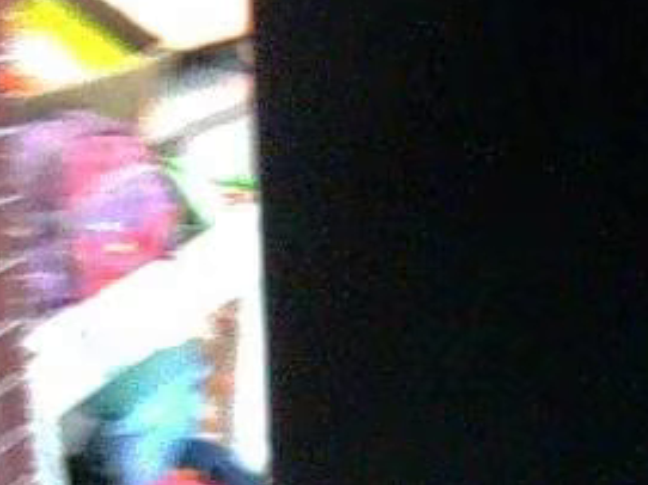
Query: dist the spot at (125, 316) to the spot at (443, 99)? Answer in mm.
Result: Roughly 933 mm
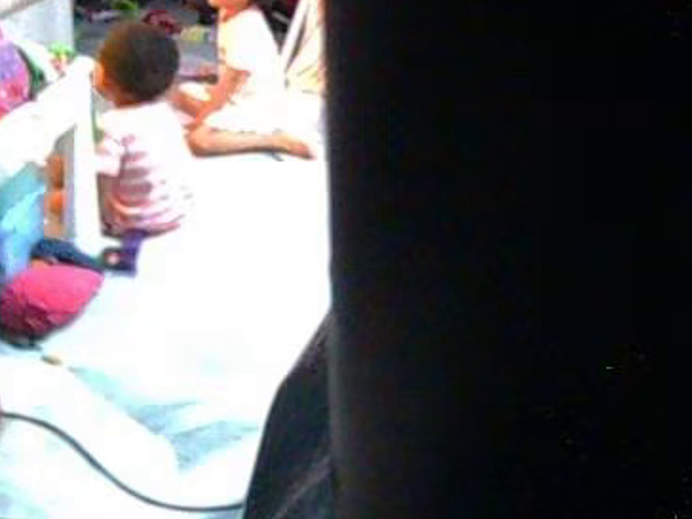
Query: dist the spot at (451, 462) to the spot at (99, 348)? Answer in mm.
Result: Roughly 1341 mm
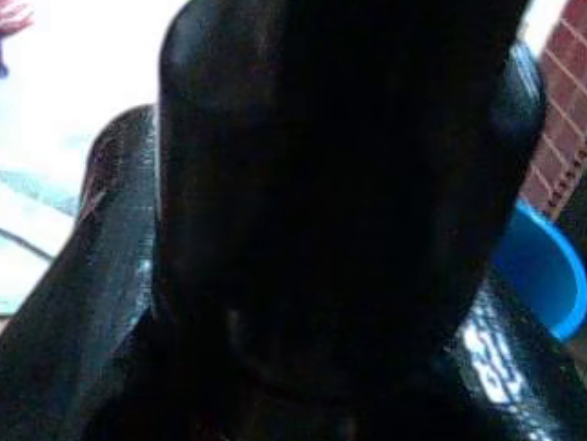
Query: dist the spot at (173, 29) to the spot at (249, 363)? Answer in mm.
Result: Roughly 28 mm
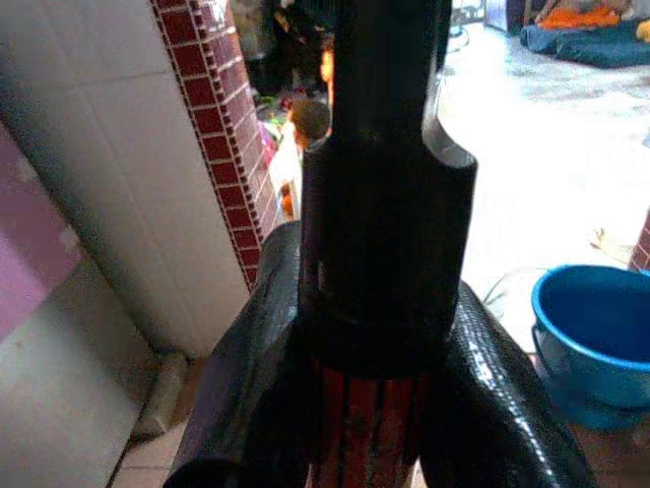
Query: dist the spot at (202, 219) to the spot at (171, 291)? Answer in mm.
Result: Roughly 237 mm
